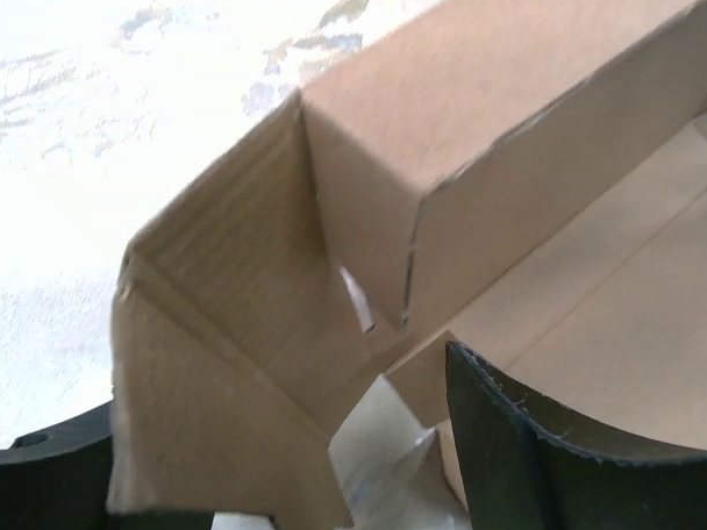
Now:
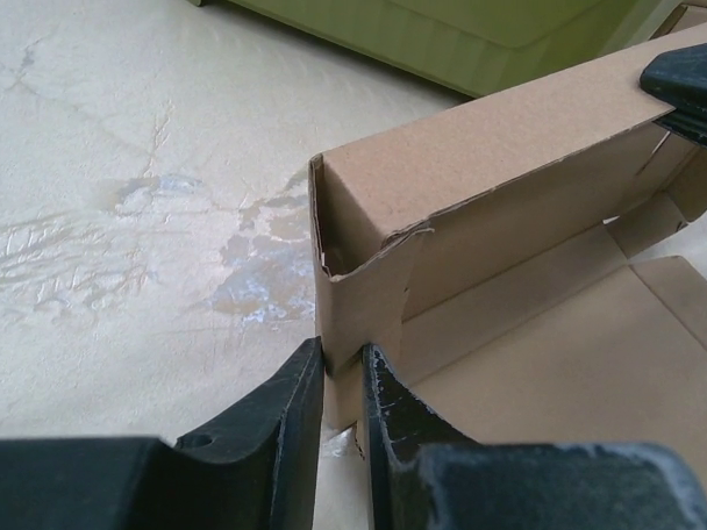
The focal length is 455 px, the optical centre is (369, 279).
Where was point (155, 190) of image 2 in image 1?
[166, 24]
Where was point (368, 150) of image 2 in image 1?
moved
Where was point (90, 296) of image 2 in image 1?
[98, 146]
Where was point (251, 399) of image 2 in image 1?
on the gripper
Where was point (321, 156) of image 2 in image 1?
moved
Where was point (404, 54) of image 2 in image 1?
out of view
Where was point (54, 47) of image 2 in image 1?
out of view
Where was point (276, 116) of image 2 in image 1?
out of view
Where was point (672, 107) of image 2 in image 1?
out of view
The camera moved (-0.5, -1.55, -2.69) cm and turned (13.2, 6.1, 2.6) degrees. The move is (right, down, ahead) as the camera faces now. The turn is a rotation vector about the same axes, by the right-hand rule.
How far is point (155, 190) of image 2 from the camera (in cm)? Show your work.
Same point in image 1: (166, 24)
Lens distortion: small
With the camera's turn undone = (166, 24) rotated by (-13.2, -6.1, -2.6) degrees = (119, 148)
Shift in y = 148 - 190 = -42 px
Pixels from centre = 148 - 279 = -131 px
Depth = (focal length * move down - pixels from centre * move ahead) / shift = (455 * (-1.55) - (-131) * (-2.69)) / (-42) = (-705.25 - 352.39) / (-42) = -1057.64 / (-42) = 25.2 cm
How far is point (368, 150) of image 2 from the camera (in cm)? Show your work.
Same point in image 1: it moved, so can't triangulate
Depth by eye: about 11.6 cm
